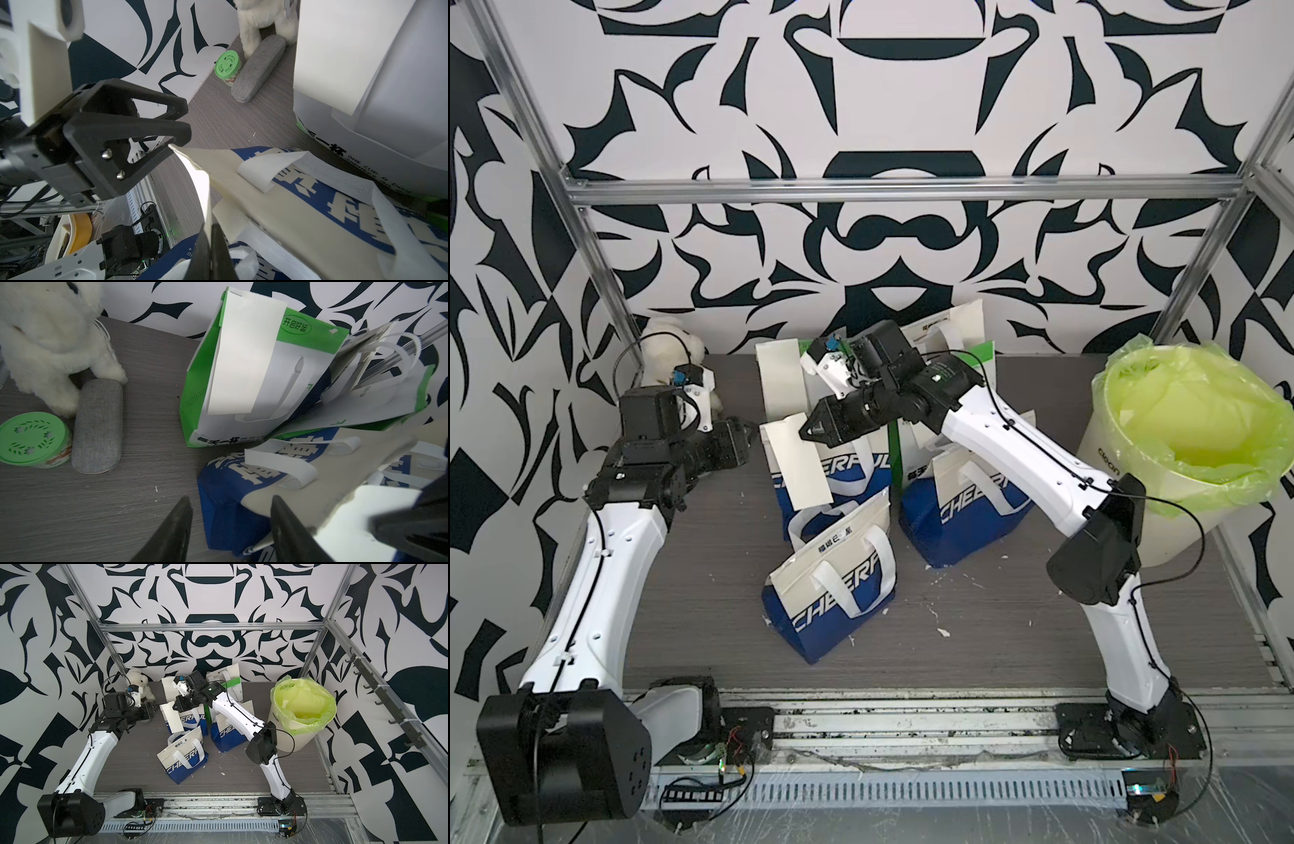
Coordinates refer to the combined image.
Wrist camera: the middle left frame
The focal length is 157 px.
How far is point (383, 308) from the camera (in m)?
0.475
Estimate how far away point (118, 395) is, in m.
0.279
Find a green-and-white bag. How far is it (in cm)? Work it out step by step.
Position in the image: (314, 362)
Opposite edges: (223, 443), (289, 306)
Span in the image = sqrt((289 - 223)**2 + (443 - 306)**2) = 152 px
Actual span ~ 22.4 cm
Distance from the camera = focal length * actual span / span in the image = 157 * 22.4 / 152 = 23.1 cm
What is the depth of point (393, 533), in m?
0.104
